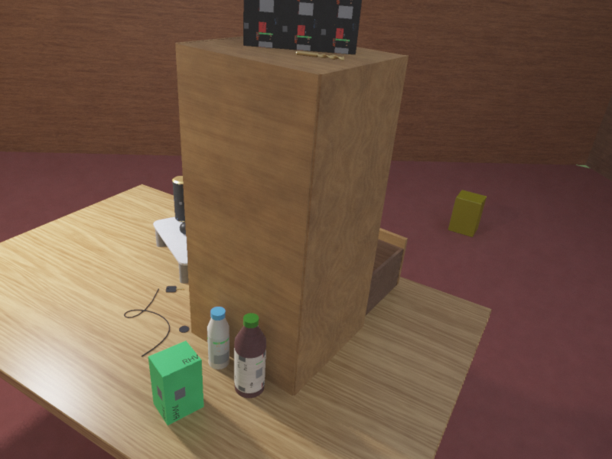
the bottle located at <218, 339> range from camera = 40 in
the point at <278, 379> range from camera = 40 in
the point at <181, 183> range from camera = 56 in
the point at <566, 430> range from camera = 75 in
